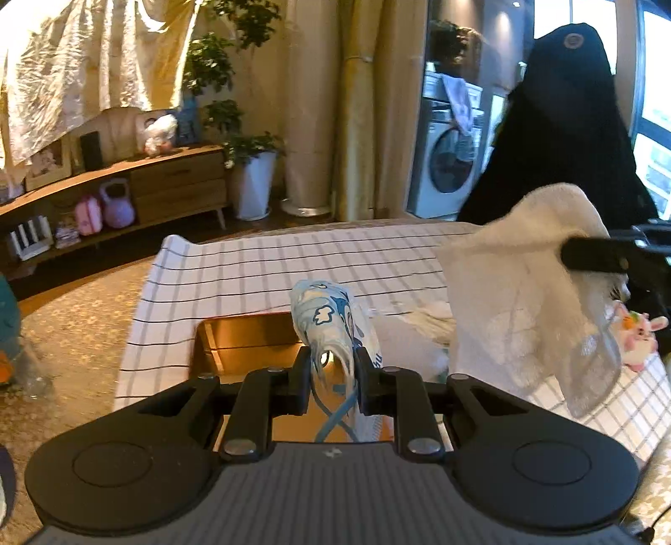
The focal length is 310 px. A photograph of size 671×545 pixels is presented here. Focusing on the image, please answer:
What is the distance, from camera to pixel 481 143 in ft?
6.633

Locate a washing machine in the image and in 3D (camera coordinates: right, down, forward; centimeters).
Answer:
(448, 164), at (79.1, -77.4, 192.6)

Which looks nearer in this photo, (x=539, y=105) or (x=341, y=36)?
(x=539, y=105)

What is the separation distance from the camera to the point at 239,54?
1.387 meters

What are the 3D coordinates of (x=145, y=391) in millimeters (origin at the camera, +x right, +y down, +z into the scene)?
(-222, 134, 309)

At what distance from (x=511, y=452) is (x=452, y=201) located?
2.294 meters

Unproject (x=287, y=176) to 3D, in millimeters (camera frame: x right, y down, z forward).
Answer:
(-275, -626, 1851)

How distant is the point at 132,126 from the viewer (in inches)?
54.73

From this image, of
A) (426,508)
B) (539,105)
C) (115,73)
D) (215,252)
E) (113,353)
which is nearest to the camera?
(426,508)

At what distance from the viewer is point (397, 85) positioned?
142.7 centimetres

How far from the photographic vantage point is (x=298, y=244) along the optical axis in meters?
0.627

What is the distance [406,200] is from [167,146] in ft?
4.565

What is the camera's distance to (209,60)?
1.206m

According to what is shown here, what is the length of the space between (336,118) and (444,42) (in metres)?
1.268

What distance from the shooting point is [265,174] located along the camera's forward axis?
5.632 feet

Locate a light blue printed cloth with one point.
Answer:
[331,318]

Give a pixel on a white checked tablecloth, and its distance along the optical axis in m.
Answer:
(294,260), 0.577 m

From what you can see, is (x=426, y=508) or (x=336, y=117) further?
(x=336, y=117)

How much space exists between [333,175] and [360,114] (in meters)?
0.423

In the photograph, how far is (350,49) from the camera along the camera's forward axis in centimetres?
132.1
